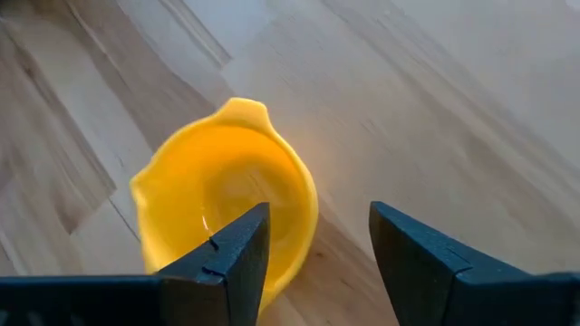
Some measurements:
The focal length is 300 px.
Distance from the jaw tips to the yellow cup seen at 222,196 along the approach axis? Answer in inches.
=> 1.5in.
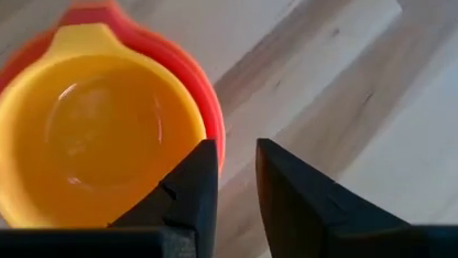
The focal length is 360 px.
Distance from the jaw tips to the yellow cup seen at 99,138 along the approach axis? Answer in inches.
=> 1.4in.
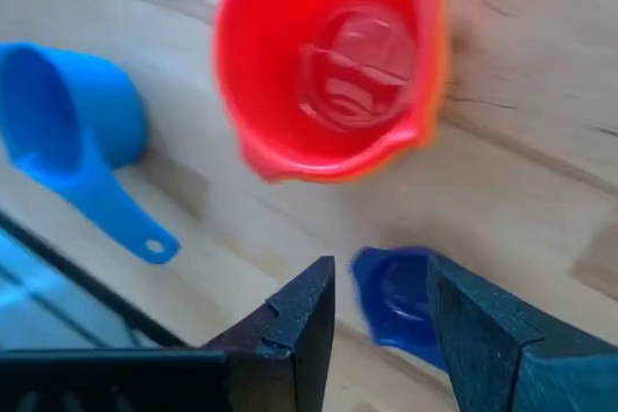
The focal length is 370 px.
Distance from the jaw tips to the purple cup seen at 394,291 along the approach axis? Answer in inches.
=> 2.4in.
